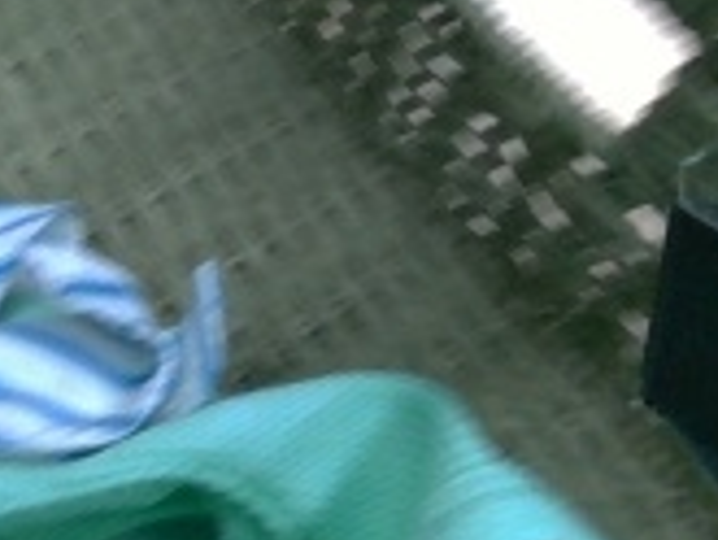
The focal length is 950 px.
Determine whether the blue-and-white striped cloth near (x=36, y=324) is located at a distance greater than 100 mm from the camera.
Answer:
Yes.
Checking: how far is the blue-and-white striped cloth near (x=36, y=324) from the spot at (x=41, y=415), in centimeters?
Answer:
Around 1.6 cm.
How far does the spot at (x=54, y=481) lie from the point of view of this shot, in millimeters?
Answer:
The depth is 159 mm.
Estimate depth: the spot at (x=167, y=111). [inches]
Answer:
Close to 9.2 in.
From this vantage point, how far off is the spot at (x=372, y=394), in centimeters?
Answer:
Approximately 16.9 cm.
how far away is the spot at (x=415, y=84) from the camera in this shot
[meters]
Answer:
Approximately 0.207 m.
